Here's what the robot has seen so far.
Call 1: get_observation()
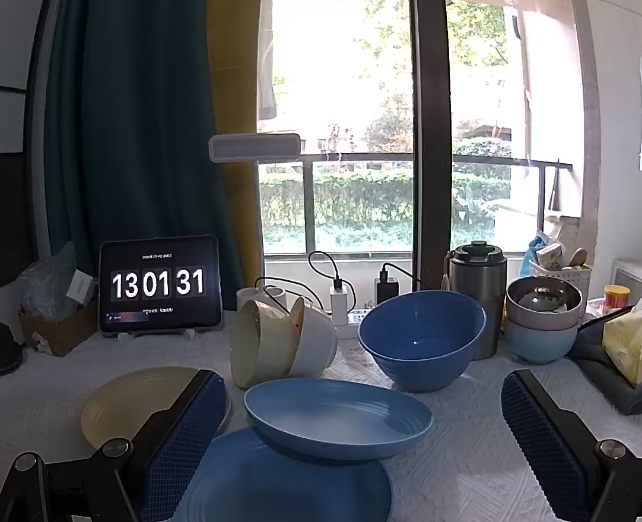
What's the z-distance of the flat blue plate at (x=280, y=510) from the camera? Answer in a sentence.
Seen from the camera, the flat blue plate at (x=280, y=510) lies at a depth of 25.8 centimeters.
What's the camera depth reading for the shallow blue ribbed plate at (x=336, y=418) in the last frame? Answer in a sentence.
The depth of the shallow blue ribbed plate at (x=336, y=418) in the last frame is 39.5 centimeters.
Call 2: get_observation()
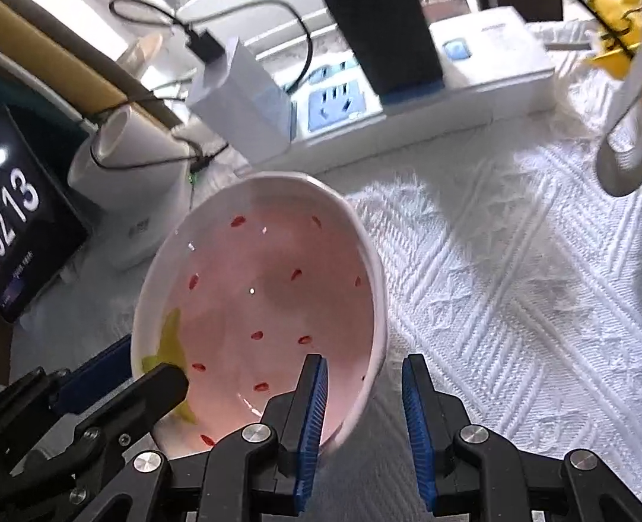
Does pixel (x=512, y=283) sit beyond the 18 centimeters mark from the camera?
no
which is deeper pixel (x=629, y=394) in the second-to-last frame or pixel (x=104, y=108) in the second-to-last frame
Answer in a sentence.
Of pixel (x=629, y=394) in the second-to-last frame and pixel (x=104, y=108) in the second-to-last frame, the one farther from the camera is pixel (x=104, y=108) in the second-to-last frame.
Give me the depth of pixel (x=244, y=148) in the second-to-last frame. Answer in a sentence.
The z-distance from the camera to pixel (x=244, y=148) in the second-to-last frame is 56.6 centimeters.
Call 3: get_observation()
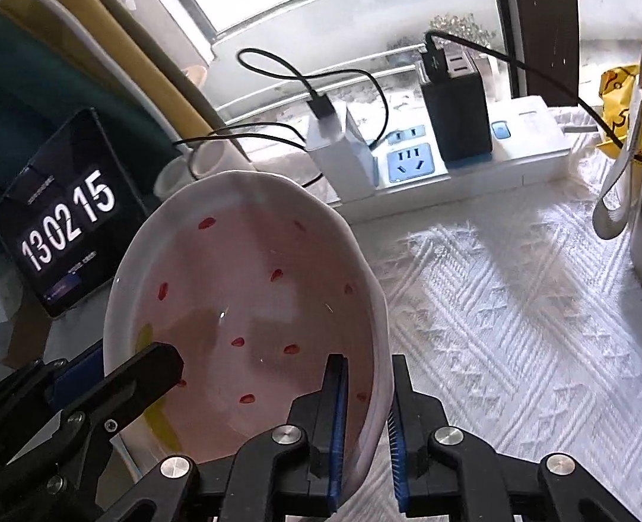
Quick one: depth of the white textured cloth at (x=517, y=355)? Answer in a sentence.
Along the camera's viewing axis, the white textured cloth at (x=517, y=355) is 17.8 centimeters out.
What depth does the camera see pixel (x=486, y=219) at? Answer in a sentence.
The distance between the lens and pixel (x=486, y=219) is 22.7 centimeters.
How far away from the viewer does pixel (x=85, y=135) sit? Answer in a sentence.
Pixel (x=85, y=135) sits 30.1 centimeters from the camera.
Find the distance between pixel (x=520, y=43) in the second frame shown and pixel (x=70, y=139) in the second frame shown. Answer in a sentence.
A straight line from pixel (x=520, y=43) in the second frame shown to pixel (x=70, y=139) in the second frame shown would be 35.9 centimeters long.
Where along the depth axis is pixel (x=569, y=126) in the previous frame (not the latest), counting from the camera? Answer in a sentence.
Along the camera's viewing axis, pixel (x=569, y=126) in the previous frame (not the latest) is 14.1 centimeters out.
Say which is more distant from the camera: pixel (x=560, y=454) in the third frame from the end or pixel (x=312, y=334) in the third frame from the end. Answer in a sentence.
Of pixel (x=560, y=454) in the third frame from the end and pixel (x=312, y=334) in the third frame from the end, the camera is farther from pixel (x=312, y=334) in the third frame from the end.
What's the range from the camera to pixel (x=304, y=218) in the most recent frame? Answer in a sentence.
The picture puts pixel (x=304, y=218) in the most recent frame at a depth of 12.2 centimeters.
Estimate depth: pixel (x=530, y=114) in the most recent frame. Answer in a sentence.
Pixel (x=530, y=114) in the most recent frame lies at roughly 22.4 centimeters from the camera.
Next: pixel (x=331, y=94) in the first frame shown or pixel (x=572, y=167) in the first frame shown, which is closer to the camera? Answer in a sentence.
In the depth comparison of pixel (x=331, y=94) in the first frame shown and pixel (x=572, y=167) in the first frame shown, the closer one is pixel (x=331, y=94) in the first frame shown.
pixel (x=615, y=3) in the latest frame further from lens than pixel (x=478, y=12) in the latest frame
no
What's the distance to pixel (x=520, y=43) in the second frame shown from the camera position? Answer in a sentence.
From the lens, pixel (x=520, y=43) in the second frame shown is about 14.3 centimeters away.
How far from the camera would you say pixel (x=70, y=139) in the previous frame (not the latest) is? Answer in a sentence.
The camera depth at pixel (x=70, y=139) in the previous frame (not the latest) is 26.9 centimeters.
